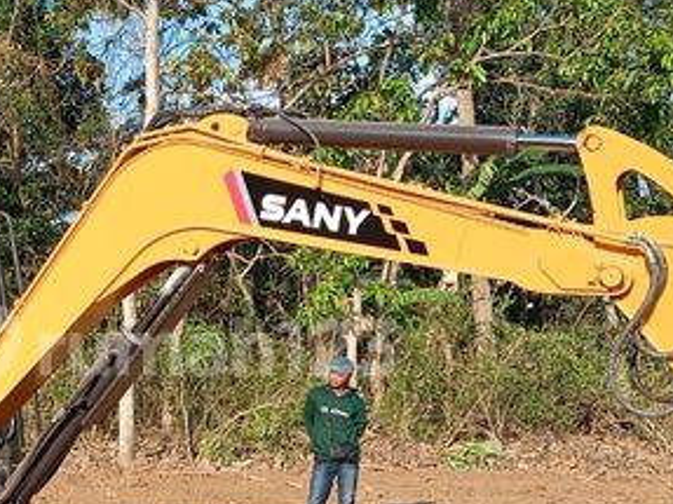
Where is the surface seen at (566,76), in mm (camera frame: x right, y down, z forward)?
(2454, -1888, 14498)

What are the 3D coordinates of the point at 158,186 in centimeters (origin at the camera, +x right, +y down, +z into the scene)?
(-77, -29, 553)

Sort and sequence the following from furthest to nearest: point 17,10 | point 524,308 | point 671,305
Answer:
point 524,308 → point 17,10 → point 671,305

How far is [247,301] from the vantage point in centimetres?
1608

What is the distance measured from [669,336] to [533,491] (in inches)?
319

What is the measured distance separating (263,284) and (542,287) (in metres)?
12.8

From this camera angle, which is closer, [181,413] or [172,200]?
[172,200]

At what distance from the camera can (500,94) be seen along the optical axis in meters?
18.4

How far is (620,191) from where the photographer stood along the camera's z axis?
508 centimetres

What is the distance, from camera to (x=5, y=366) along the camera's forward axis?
571cm

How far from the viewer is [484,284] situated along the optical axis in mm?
16985

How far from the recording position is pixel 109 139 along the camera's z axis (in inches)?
695

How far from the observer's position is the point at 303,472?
13726mm

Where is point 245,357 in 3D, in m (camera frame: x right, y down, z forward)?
(-1.09, 1.26, 15.21)

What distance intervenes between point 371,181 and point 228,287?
37.3 ft

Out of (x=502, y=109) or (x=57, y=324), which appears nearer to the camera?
(x=57, y=324)

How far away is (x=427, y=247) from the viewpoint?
16.9 ft

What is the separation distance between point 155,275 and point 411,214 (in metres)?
1.25

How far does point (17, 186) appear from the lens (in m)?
17.2

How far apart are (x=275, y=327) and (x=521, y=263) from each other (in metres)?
12.1

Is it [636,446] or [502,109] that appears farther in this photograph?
[502,109]

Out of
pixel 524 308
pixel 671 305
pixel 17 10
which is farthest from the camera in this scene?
pixel 524 308

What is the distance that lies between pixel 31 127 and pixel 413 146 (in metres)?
12.9
